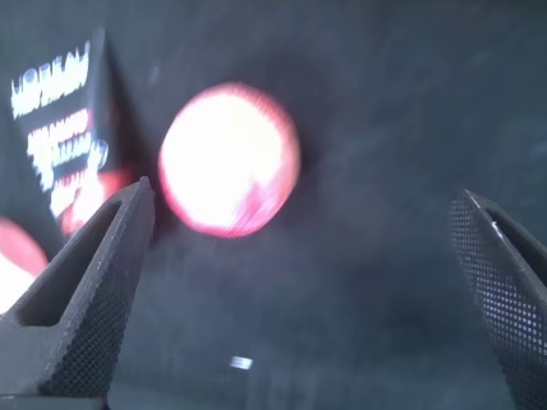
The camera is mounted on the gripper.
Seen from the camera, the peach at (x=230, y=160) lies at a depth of 18 cm.
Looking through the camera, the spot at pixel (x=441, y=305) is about 26 cm away.
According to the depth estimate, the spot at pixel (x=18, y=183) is 27 cm from the camera.
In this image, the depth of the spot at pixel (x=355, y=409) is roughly 30 cm.
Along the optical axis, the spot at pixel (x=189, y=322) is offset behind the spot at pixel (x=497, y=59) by 9 cm.
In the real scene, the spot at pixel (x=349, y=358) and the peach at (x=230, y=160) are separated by 18 cm, point to point.
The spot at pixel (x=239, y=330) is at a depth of 29 cm.
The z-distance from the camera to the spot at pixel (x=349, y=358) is 29 cm.
